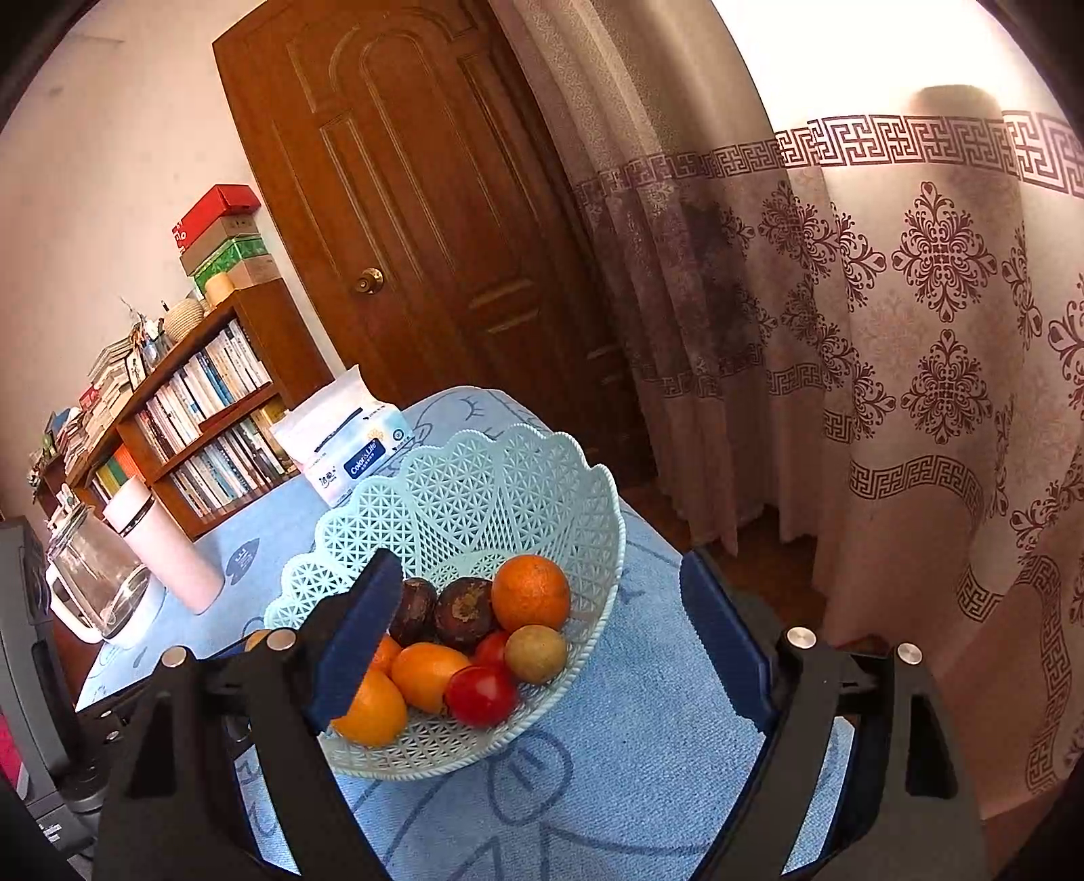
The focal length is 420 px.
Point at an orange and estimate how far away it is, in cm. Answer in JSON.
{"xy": [532, 591], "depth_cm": 17.1}
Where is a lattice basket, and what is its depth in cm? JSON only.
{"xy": [472, 503], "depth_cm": 27.7}
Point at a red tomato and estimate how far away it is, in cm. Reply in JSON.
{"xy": [480, 695], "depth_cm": 14.0}
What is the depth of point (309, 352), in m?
1.045
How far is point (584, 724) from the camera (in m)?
0.147
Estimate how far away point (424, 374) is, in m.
1.160
